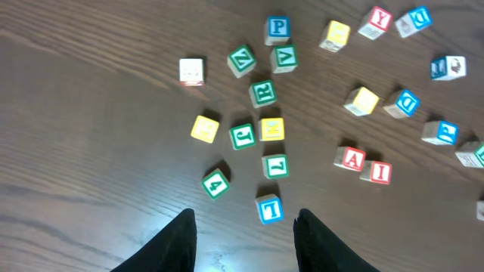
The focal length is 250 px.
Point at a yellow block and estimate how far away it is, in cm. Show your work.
Location: (206, 127)
Opposite edges: (193, 125), (215, 133)
Apparent size = √((215 - 193)² + (133 - 125)²) = 23 px
Real size ≈ 3.1 cm
Distance = focal length × real size / apparent size = 250 × 3.1 / 23 = 33.7 cm
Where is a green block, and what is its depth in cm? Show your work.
Location: (215, 184)
Opposite edges: (208, 174), (223, 194)
Apparent size = √((223 - 208)² + (194 - 174)²) = 25 px
Real size ≈ 3.3 cm
Distance = focal length × real size / apparent size = 250 × 3.3 / 25 = 33.0 cm
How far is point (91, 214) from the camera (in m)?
0.340
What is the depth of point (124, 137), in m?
0.348
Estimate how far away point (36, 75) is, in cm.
33.9
